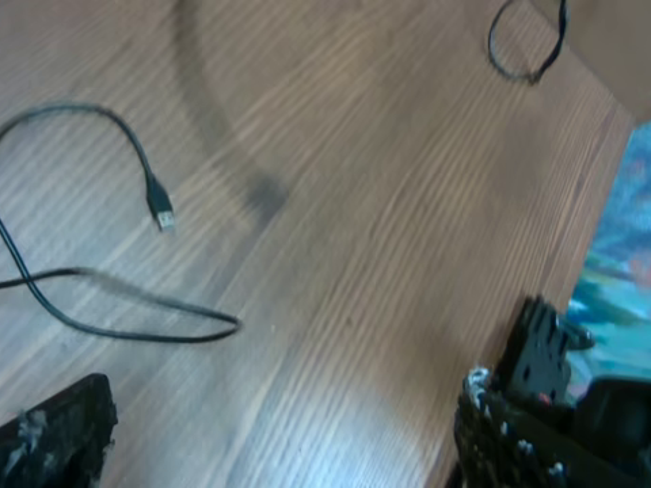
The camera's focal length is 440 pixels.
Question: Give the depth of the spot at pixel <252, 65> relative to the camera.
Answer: Depth: 434 millimetres.

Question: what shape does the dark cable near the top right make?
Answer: it curves around into a rounded loop.

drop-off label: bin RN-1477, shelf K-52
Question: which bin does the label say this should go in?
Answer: it should go in bin RN-1477.

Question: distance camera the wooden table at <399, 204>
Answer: Roughly 475 millimetres from the viewpoint.

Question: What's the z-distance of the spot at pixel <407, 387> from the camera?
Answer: It's roughly 430 millimetres from the lens.

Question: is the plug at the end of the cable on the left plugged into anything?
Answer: no, it's unplugged and lying loose on the wood surface.

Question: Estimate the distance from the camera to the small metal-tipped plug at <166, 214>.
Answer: I'd estimate 359 millimetres.

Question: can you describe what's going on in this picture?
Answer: a wood-grain surface is seen from above at a tilt, with a dark cable ending in a metal-tipped plug on the left and another bit of dark cable near the top right. dark gripper parts poke in at the bottom corners, and there's something with a colorful blue-green pattern at the right edge.

